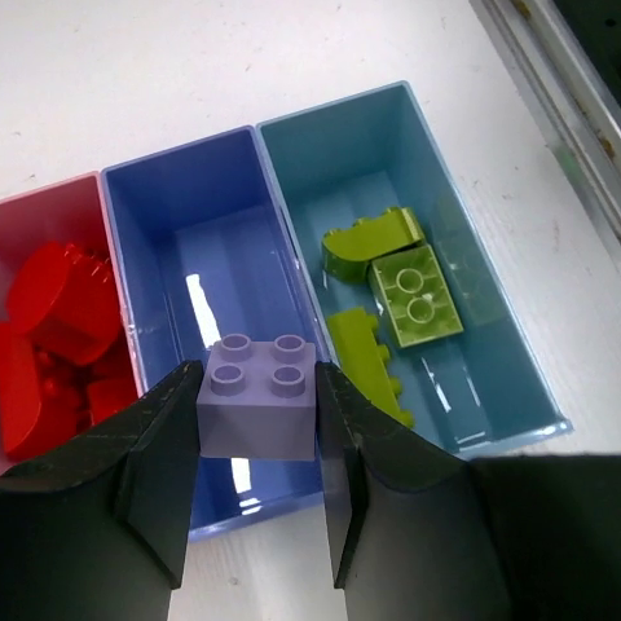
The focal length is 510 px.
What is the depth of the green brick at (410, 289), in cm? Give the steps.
Real size ≈ 4.6 cm
Endpoints: (397, 254), (429, 339)
Size in the image = √((429 - 397)² + (339 - 254)²) = 91 px
Depth = focal length × real size / size in the image = 510 × 4.6 / 91 = 25.8 cm
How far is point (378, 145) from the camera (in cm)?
27.3
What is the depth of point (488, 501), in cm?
3.6
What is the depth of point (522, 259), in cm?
27.9
